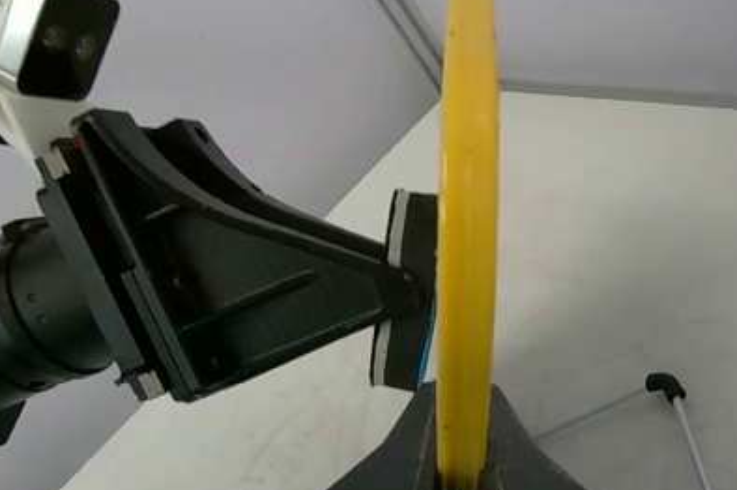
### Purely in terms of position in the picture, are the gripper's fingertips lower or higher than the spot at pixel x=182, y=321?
lower

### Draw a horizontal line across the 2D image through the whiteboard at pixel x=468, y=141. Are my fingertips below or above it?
below

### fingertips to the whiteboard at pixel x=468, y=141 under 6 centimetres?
no

